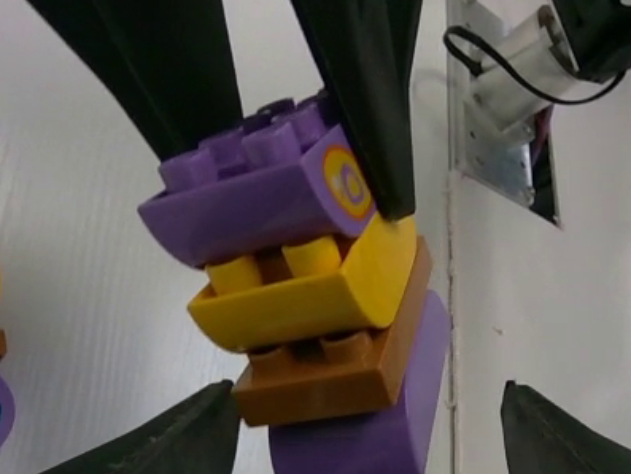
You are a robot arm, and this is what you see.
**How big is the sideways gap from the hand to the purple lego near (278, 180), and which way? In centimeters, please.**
Probably 1.2 centimeters to the left.

